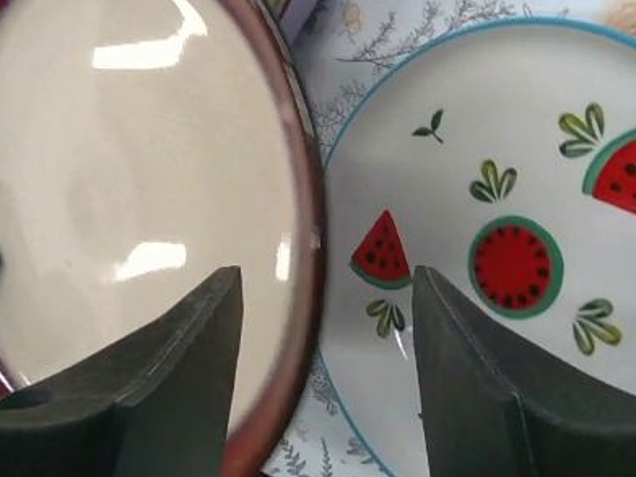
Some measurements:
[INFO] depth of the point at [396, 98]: 11 in.
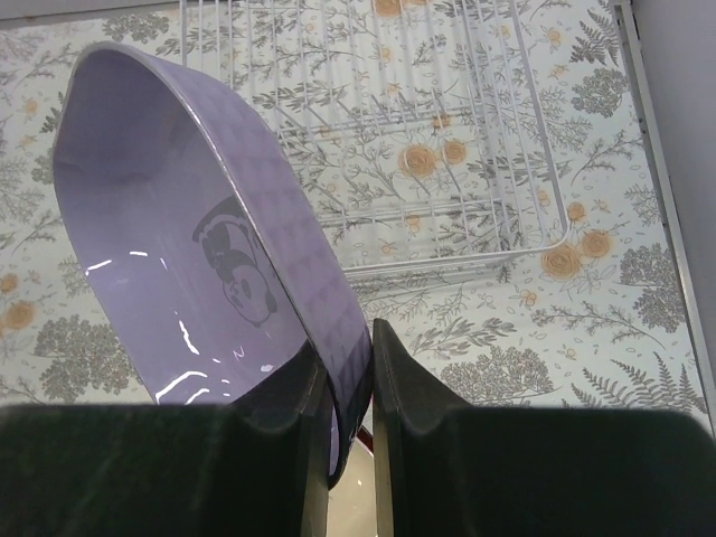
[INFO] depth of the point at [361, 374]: 5 in.
